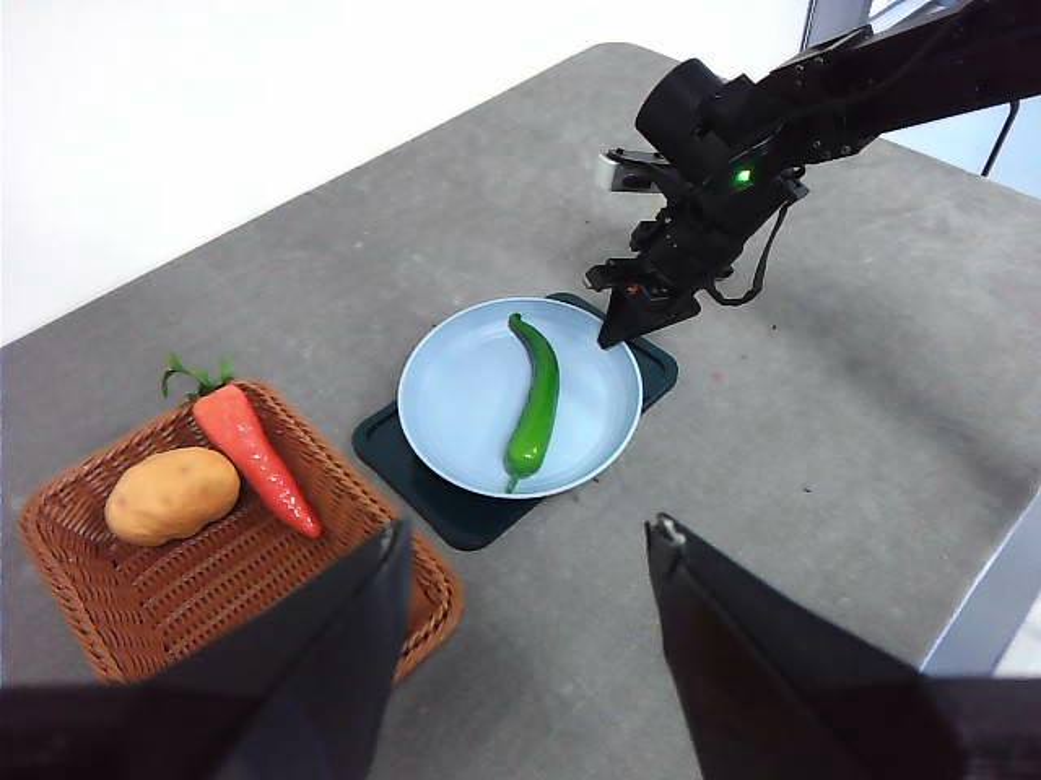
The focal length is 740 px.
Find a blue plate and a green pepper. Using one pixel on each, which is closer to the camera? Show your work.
Blue plate: at (464, 382), depth ~ 67.7 cm
Green pepper: at (529, 442), depth ~ 60.3 cm
Compare the depths: 60.3 < 67.7
Closer: green pepper
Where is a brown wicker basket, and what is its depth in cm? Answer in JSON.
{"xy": [142, 608], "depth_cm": 52.3}
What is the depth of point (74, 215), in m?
0.724
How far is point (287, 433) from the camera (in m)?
0.575
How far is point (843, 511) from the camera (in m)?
0.578
